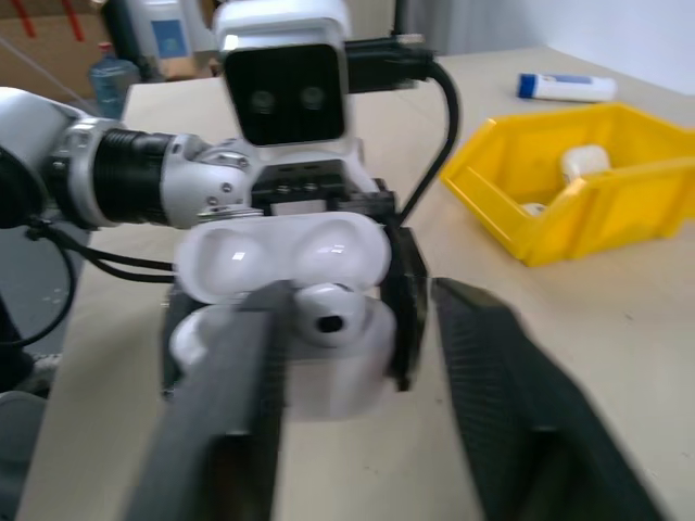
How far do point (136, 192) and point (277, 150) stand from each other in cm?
11.6

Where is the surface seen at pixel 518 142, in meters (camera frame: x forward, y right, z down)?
(0.389, 0.163, -0.107)

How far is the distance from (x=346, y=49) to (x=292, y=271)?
0.093 meters

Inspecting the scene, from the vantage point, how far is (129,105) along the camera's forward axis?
0.666m

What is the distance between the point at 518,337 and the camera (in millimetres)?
71

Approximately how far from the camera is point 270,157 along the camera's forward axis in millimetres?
183

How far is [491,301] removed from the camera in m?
0.082

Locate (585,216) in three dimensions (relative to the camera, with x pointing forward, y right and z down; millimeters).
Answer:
(304, 176, -31)

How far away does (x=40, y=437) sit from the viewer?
0.229 m

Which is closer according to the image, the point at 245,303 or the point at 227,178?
the point at 245,303

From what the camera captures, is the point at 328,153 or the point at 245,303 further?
the point at 328,153

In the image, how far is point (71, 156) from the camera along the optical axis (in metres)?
0.244

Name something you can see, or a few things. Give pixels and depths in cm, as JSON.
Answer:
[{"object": "earbud", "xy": [326, 309], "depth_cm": 10.1}]

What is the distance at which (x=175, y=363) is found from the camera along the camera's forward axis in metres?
0.111

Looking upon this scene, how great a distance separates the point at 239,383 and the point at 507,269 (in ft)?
1.012

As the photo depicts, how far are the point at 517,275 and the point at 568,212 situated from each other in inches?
2.32

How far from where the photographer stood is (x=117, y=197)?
25.0 centimetres

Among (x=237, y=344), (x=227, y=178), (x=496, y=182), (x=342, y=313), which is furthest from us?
(x=496, y=182)
